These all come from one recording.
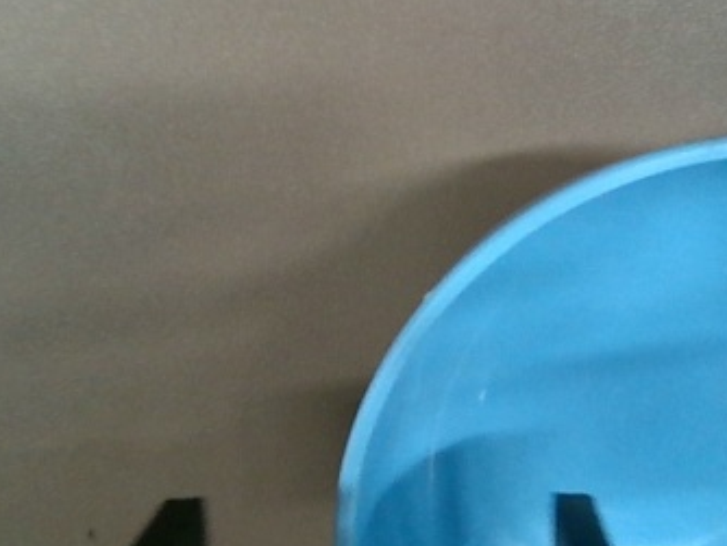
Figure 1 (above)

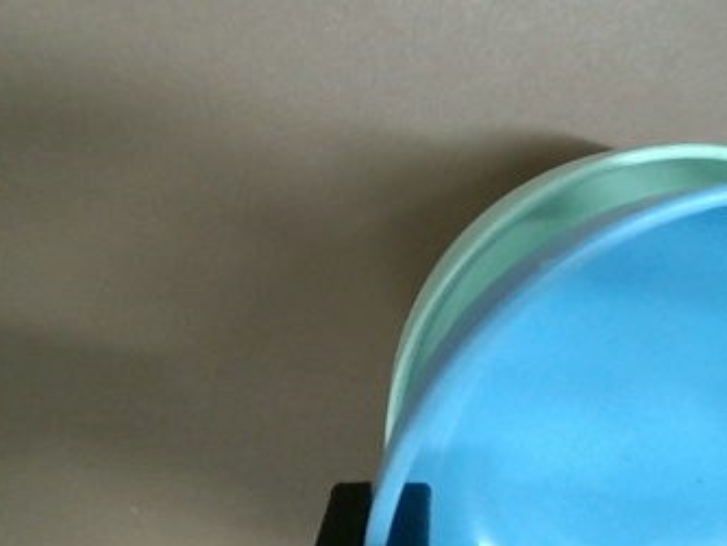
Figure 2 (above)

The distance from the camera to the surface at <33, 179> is 8.5 in.
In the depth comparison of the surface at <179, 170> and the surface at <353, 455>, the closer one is the surface at <179, 170>.
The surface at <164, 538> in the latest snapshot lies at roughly 10.0 in from the camera.
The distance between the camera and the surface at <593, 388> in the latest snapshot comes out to 6.7 in.
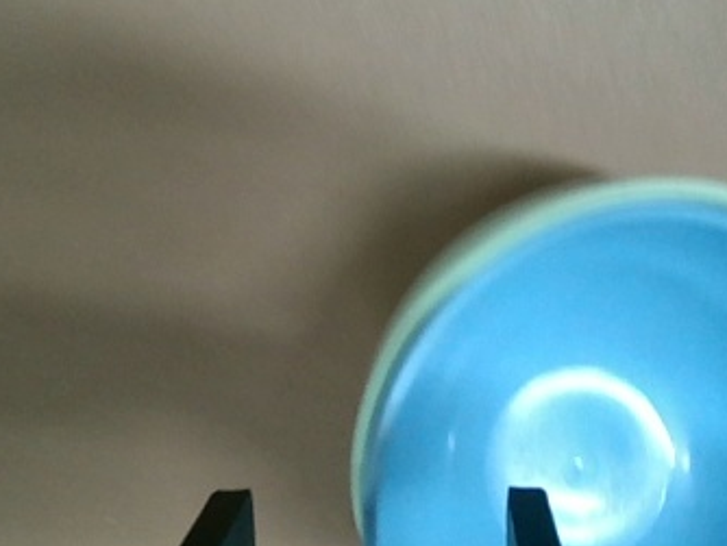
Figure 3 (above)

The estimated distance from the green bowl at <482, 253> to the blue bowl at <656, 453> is 3.7 in.
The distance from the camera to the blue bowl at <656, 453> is 9.2 in.
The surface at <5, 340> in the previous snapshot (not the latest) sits 9.0 in from the camera.
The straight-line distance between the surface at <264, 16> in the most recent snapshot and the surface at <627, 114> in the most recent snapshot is 4.0 in.
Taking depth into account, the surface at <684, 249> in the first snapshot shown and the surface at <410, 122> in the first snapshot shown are 2.4 in apart.
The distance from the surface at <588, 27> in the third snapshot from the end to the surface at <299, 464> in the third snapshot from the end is 4.5 in.
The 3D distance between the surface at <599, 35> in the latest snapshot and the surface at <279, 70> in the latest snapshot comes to 3.3 in.
